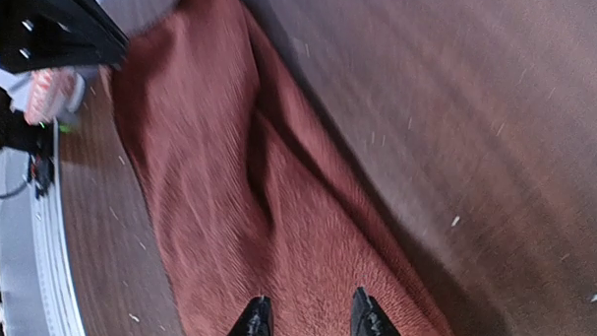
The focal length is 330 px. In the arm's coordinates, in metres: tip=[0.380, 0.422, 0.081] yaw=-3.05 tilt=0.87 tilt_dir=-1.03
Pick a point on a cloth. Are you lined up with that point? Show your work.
Cloth: pixel (259, 209)
Spot straight below the gripper: (373, 287)
Error right in the picture ≈ -0.061 m
Error up in the picture ≈ 0.042 m
Picture right, in the arm's axes = (cos(yaw), sin(yaw)) = (cos(-3.05), sin(-3.05)) = (-0.996, -0.091)
Picture up, in the arm's axes = (-sin(yaw), cos(yaw)) = (0.091, -0.996)
Move = error right × picture right + error up × picture up = -0.061 × (-0.996, -0.091) + 0.042 × (0.091, -0.996) = (0.065, -0.036) m
Goal = tip + move = (0.380, 0.422) + (0.065, -0.036) = (0.445, 0.386) m
Distance to move = √(0.065² + (-0.036)²) = 0.074 m
Lined up (within 0.02 m)? 0.074 ≥ 0.02, so no
